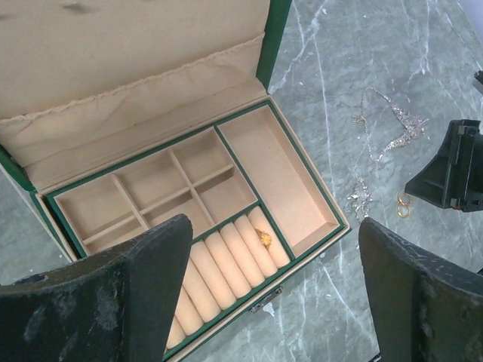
left/right shift for the lid (cm; use signs: + is left) = 12.7
the box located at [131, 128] L-R distance from jaws (cm; count left as positive) = 13.0
gripper approach offset of the lid (cm) = 11.1
